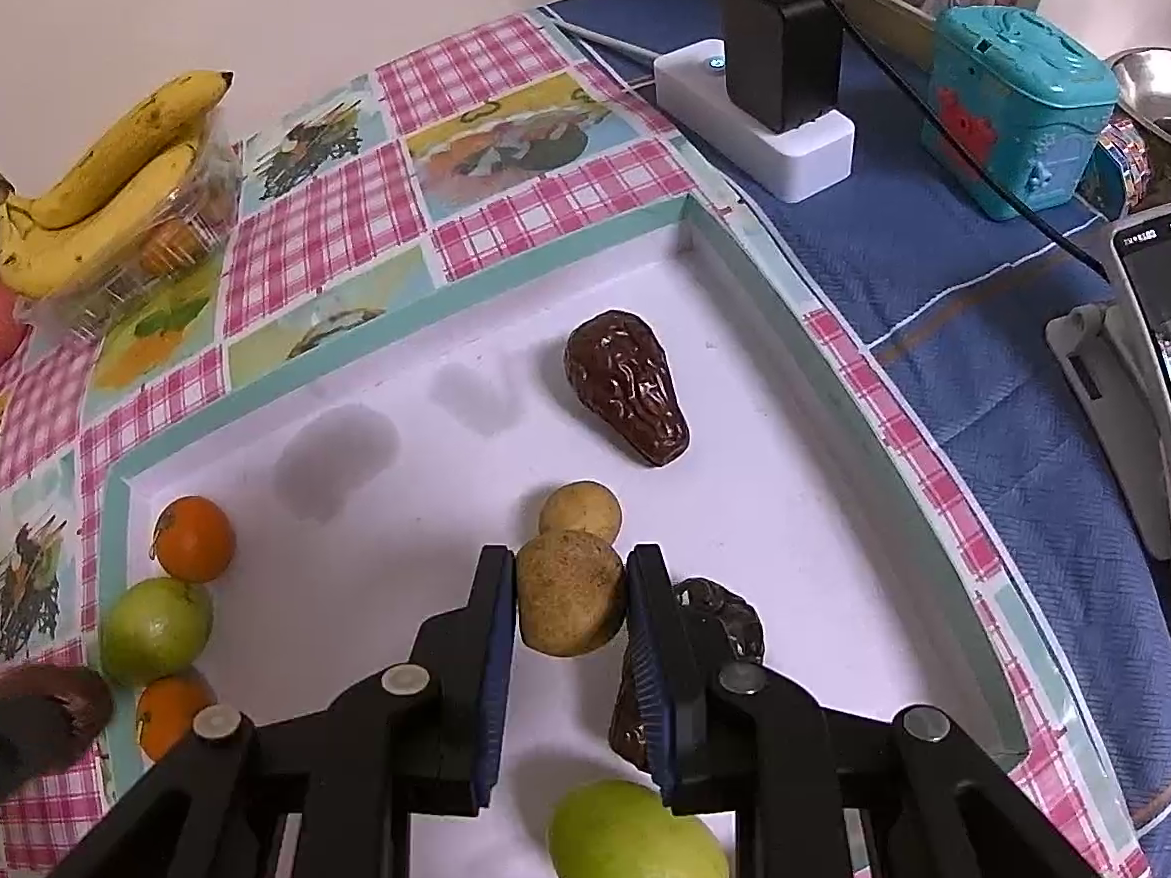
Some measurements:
**After rotating this photo by 360 degrees, is the power strip to the left or right of the small tan round fruit at <585, 506>?
(A) right
(B) left**
(A)

**Suppose two grippers wait at opposite side edges of the image. Which one, right or left, has the longer reach to the power strip?
(A) right
(B) left**
(B)

